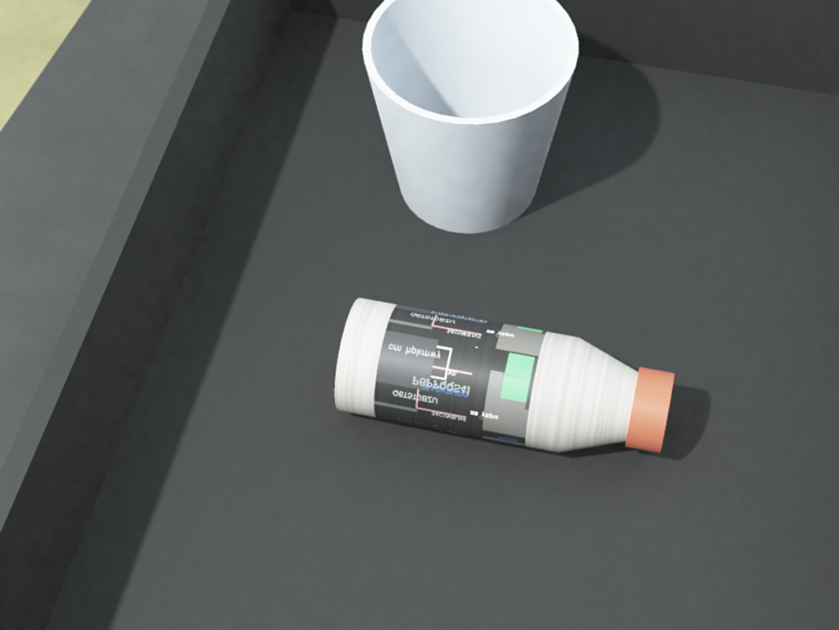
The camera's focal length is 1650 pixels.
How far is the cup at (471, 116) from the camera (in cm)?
64.5
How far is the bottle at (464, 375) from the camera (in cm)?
59.8
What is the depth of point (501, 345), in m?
0.603
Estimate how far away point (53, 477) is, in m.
0.567
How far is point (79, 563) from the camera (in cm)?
60.2
